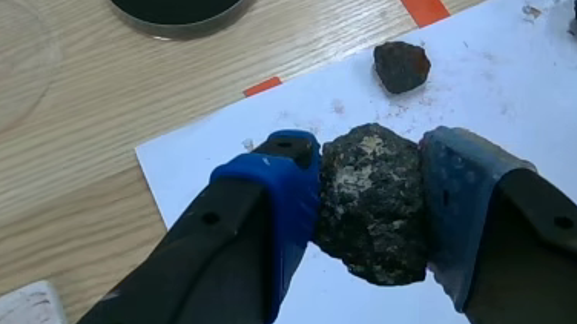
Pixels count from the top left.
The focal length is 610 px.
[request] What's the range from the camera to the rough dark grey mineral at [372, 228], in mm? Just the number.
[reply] 140
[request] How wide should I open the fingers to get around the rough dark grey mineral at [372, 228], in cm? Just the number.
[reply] 2.4
